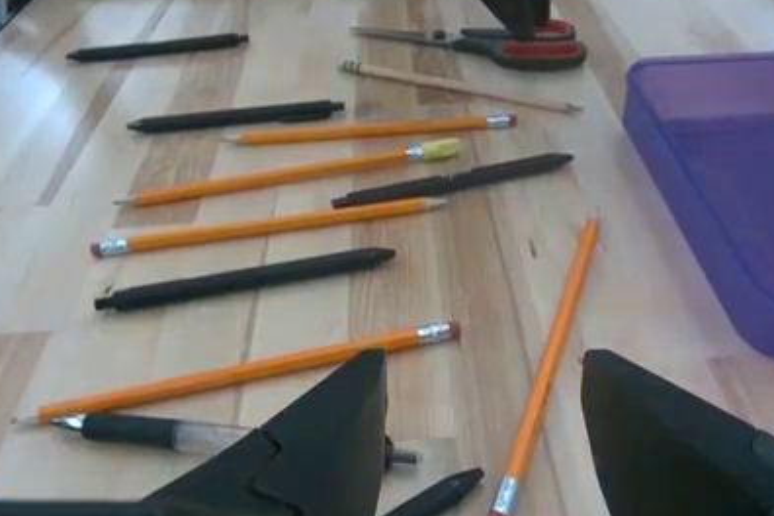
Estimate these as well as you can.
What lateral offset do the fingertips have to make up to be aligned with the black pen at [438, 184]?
Lining my fingers up with the black pen at [438, 184] takes a sideways move of 5mm to the left.
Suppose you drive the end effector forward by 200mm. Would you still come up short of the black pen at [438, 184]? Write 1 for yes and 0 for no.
1
